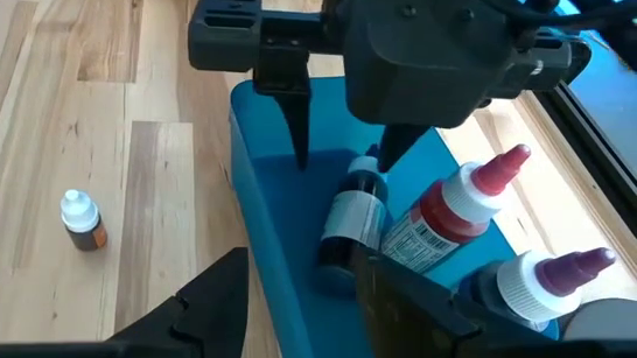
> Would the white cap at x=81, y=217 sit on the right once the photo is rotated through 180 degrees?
yes
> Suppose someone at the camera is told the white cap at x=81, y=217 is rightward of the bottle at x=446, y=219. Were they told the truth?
no
